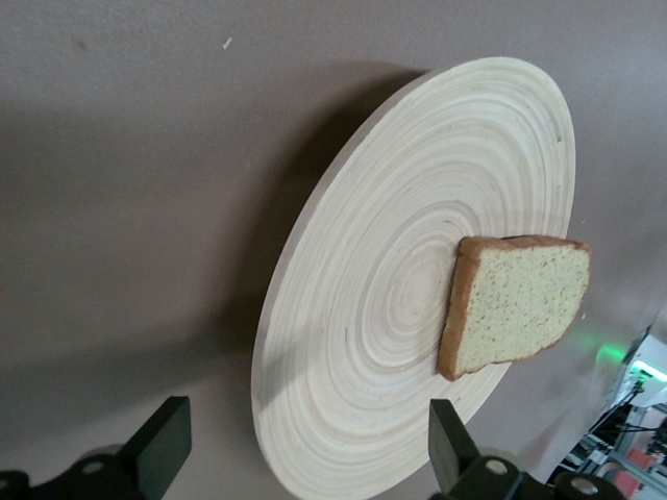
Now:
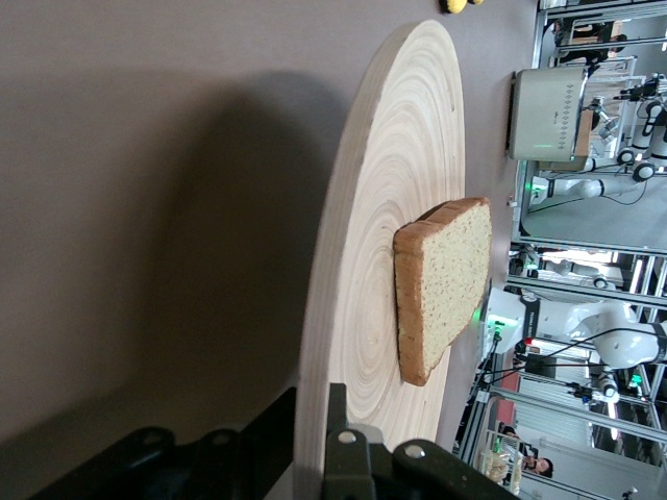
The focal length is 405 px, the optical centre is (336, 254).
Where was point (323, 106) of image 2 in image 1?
hidden
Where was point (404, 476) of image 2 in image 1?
on the gripper
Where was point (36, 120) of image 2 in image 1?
[420, 51]
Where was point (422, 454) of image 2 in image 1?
on the gripper
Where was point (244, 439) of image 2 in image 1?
on the gripper
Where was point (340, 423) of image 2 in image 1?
on the gripper
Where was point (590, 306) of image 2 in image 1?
out of view
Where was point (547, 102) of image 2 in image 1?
out of view
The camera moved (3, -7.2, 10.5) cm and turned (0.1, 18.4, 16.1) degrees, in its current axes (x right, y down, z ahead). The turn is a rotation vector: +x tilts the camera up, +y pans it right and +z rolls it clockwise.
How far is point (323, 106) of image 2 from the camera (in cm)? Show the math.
Match in image 1: hidden, so can't triangulate
Depth ≈ 25.9 cm
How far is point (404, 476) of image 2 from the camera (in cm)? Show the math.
Match in image 1: it moves with the camera, so can't triangulate
Depth ≈ 10.5 cm
